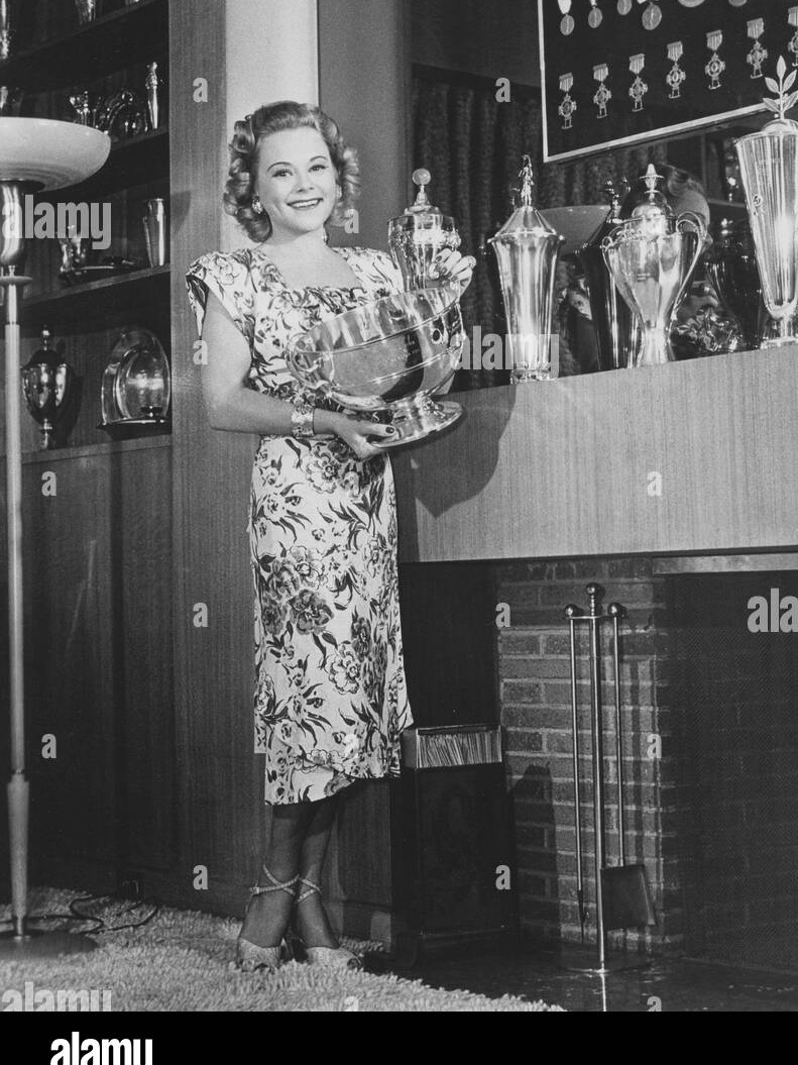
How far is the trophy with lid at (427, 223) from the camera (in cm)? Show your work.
Edges: (424, 169), (407, 290)
Actual size ≈ 25.0 cm
Size in pixels = √((424 - 407)² + (290 - 169)²) = 122 px
Focal length ≈ 1690 px
Distance = focal length · actual size / size in pixels = 1690 · 25.0 / 122 = 346.3 cm
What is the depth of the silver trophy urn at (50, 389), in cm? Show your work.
Edges: (46, 329), (46, 449)
Actual size ≈ 33.4 cm
Size in pixels = 449 - 329 = 120 px
Distance = focal length · actual size / size in pixels = 1690 · 33.4 / 120 = 470.4 cm
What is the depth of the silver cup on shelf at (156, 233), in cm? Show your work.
Edges: (154, 198), (158, 268)
Actual size ≈ 18.0 cm
Size in pixels = √((158 - 154)² + (268 - 198)²) = 70 px
Distance = focal length · actual size / size in pixels = 1690 · 18.0 / 70 = 434.6 cm
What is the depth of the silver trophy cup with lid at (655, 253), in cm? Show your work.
Edges: (652, 165), (629, 366)
Actual size ≈ 38.4 cm
Size in pixels = √((652 - 629)² + (366 - 165)²) = 202 px
Distance = focal length · actual size / size in pixels = 1690 · 38.4 / 202 = 321.3 cm
